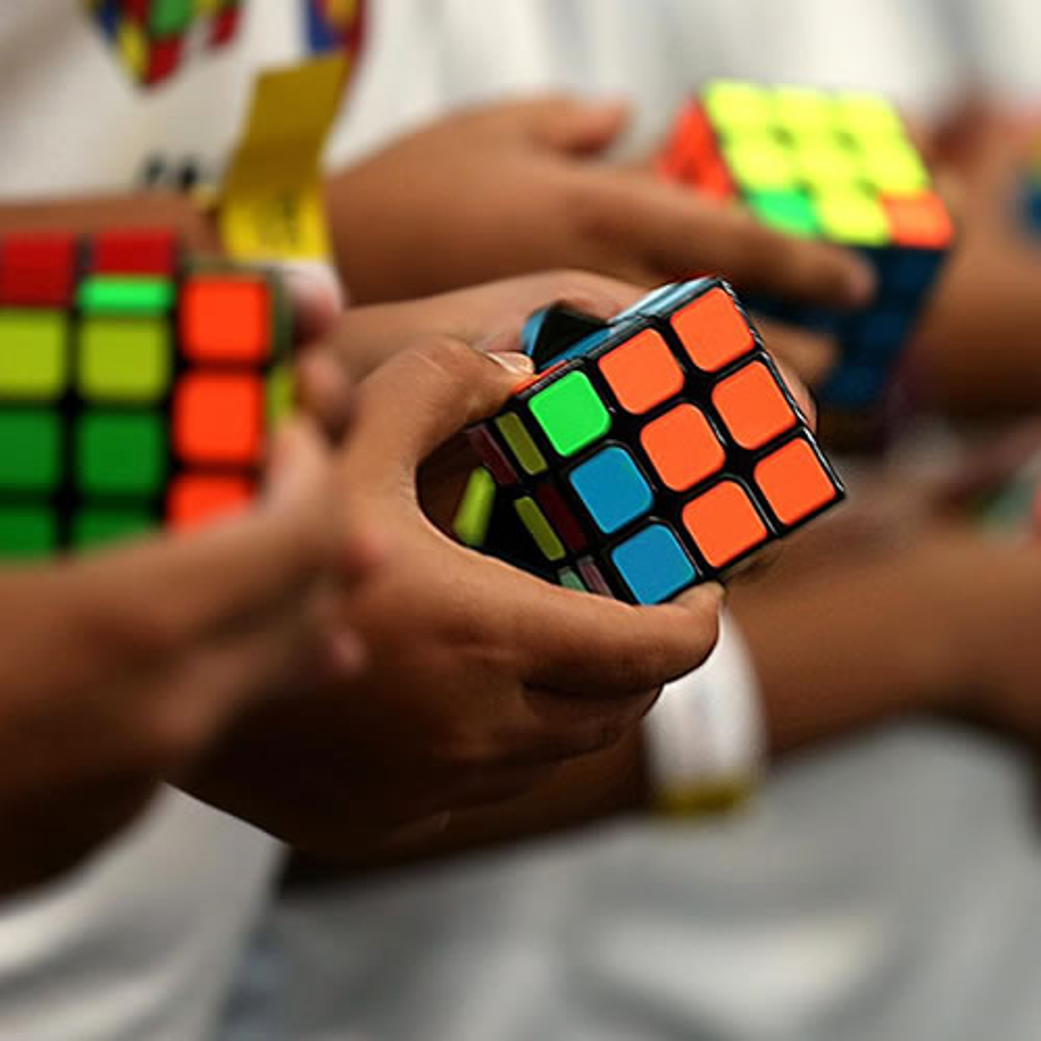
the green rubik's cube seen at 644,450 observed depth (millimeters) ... 530
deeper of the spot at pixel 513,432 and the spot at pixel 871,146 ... spot at pixel 871,146
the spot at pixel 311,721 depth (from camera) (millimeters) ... 503
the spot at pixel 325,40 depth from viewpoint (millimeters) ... 730
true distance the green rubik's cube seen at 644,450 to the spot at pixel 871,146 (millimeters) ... 267
